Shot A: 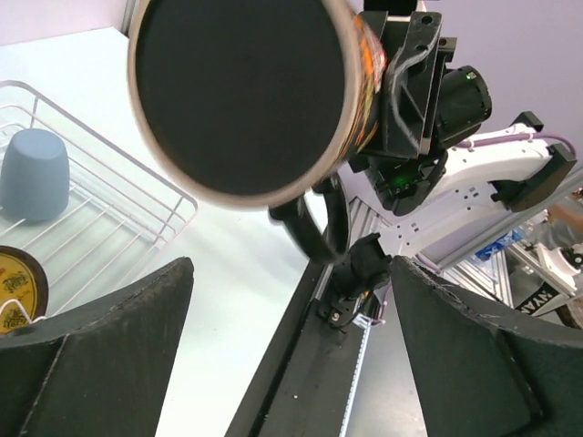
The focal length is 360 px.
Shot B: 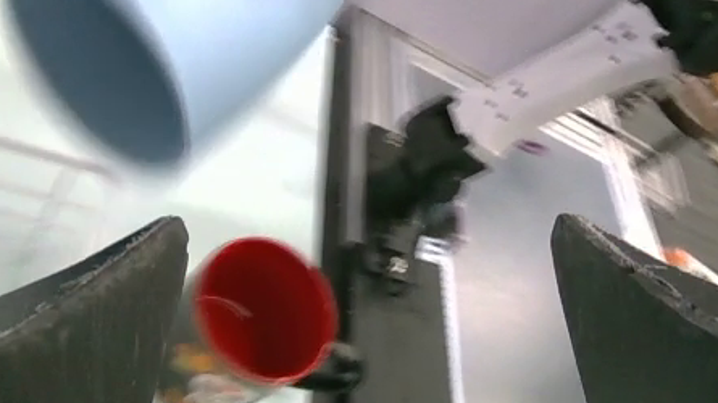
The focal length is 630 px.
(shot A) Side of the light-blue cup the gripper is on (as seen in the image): right
